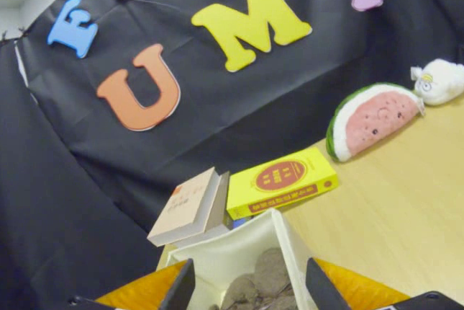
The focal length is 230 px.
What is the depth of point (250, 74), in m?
0.767
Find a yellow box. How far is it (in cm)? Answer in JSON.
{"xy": [295, 176], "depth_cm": 54.4}
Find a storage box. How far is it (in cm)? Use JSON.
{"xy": [224, 254], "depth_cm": 31.8}
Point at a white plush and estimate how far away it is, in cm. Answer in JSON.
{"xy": [442, 79], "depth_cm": 46.6}
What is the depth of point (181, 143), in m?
0.857
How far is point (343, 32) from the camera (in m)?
0.693
